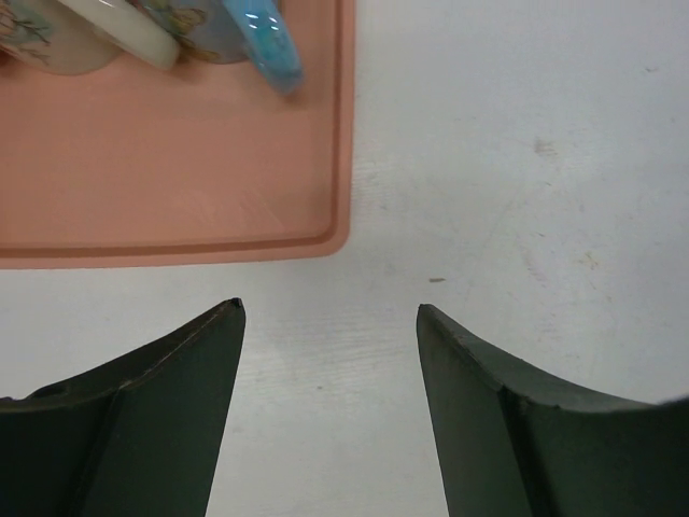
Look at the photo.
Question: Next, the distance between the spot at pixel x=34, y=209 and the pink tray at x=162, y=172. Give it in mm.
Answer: 90 mm

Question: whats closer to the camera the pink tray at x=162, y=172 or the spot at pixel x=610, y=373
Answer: the pink tray at x=162, y=172

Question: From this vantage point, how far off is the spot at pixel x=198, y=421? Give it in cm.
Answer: 10.7 cm

